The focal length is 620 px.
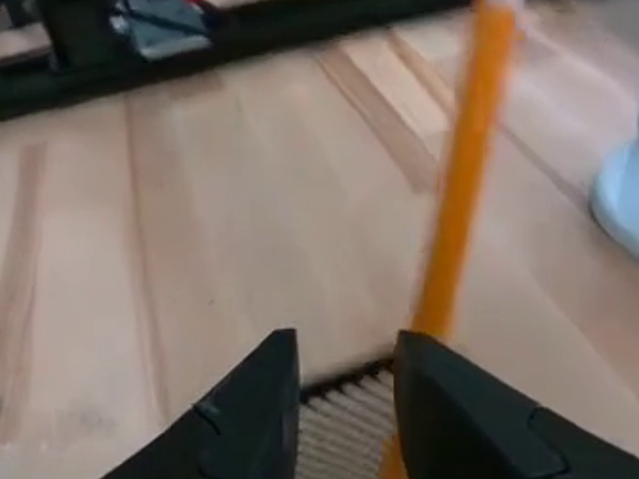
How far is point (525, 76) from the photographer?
40.6 cm

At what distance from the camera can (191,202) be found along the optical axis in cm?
34.1

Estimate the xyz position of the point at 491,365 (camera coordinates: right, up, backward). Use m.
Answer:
(0.066, -0.049, -0.241)

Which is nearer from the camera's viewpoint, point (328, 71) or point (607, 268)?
point (607, 268)

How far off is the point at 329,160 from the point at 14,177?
0.197 metres

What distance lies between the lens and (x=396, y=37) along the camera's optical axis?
47.1 centimetres

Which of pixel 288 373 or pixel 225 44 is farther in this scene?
pixel 225 44

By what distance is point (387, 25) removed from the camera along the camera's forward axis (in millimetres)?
485

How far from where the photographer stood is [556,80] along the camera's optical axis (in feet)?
1.310

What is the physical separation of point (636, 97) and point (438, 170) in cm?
13.6

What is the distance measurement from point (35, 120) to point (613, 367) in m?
0.393

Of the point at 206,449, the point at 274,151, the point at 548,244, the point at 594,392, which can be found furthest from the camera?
the point at 274,151

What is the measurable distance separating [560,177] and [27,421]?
275 mm

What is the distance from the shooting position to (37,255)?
1.050ft

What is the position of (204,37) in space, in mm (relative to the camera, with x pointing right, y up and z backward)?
(-84, 148, -453)

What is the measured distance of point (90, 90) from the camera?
44.4cm

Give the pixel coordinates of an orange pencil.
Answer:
[466, 166]

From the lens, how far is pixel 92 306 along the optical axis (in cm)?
28.7
